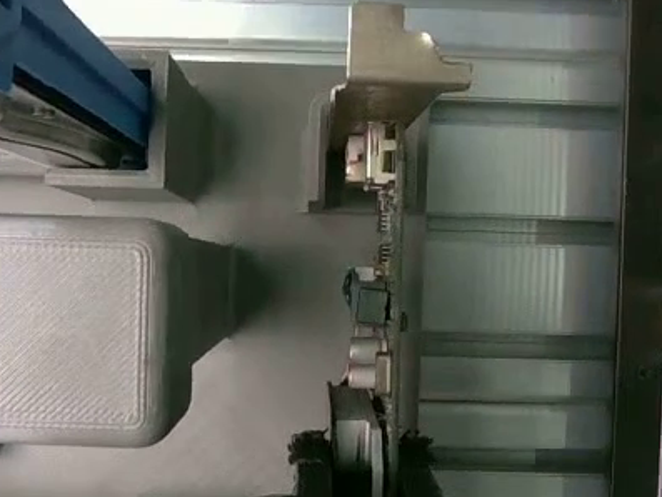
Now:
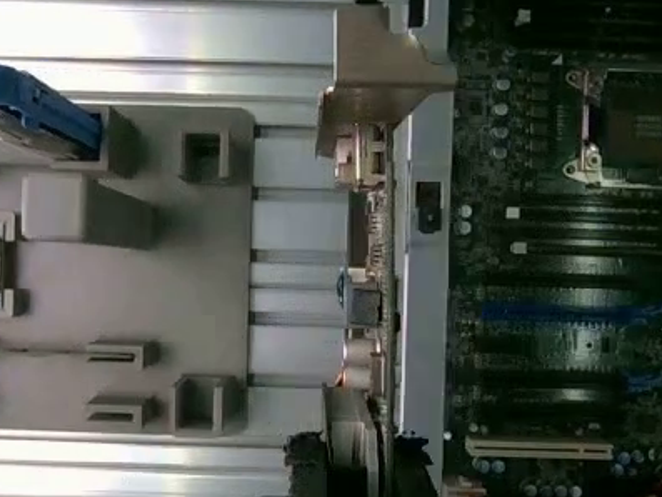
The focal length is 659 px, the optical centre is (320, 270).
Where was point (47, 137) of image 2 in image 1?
[40, 114]
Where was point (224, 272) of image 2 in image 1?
hidden
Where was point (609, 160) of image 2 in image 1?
out of view
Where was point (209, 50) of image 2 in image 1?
out of view
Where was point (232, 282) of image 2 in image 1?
hidden
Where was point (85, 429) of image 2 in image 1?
out of view
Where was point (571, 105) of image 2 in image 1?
out of view
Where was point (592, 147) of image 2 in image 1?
out of view
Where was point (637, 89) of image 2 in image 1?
out of view
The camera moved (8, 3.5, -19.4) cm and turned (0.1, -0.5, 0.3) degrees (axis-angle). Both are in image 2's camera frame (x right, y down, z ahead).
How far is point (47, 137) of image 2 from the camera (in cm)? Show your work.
In image 1: (40, 114)
Lens distortion: small
Corrected for the turn = (40, 114) rotated by (-0.1, 0.5, -0.3) degrees = (46, 117)
Parallax in y = 117 − 137 = -20 px
Pixels from centre = 117 − 270 = -153 px
Depth = (focal length × move down − pixels from centre × move ahead) ÷ parallax = (659 × 3.5 − (-153) × (-19.4)) ÷ (-20) = (2306.5 − 2968.2) ÷ (-20) = -661.7 ÷ (-20) = 33.1 cm
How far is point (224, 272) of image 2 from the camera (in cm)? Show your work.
In image 1: hidden, so can't triangulate
Depth by eye ≈ 41.4 cm
